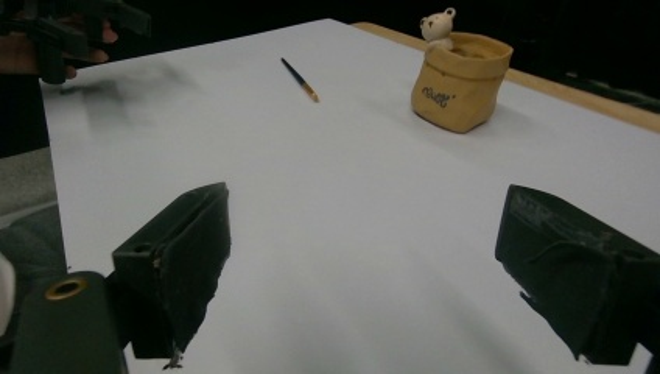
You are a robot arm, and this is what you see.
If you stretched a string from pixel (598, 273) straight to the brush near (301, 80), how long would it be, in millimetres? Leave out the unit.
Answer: 416
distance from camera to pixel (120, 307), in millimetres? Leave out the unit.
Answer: 64
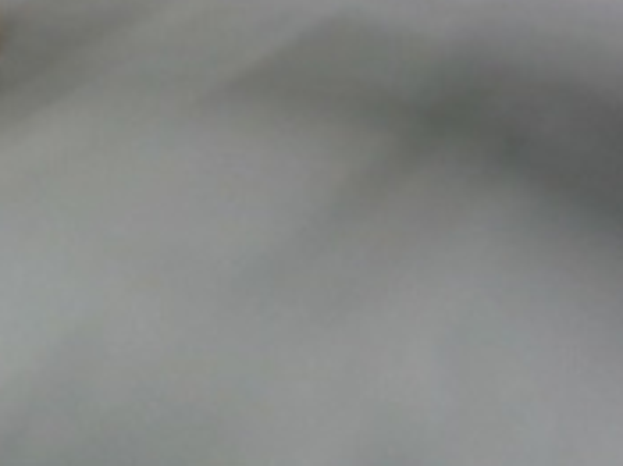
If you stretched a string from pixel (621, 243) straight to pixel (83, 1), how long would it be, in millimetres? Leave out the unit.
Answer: 234
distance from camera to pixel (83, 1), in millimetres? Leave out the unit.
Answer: 328
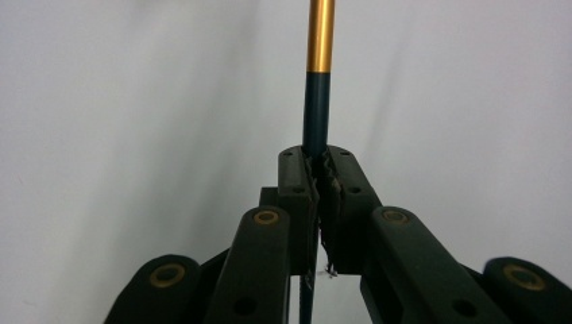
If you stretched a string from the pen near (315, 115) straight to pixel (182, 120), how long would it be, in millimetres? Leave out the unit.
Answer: 151
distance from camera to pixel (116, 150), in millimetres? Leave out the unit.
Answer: 206
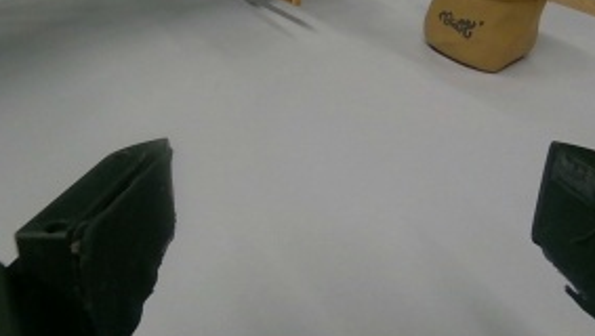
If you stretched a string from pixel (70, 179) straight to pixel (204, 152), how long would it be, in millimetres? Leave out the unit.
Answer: 80
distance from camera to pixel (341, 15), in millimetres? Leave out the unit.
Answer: 425
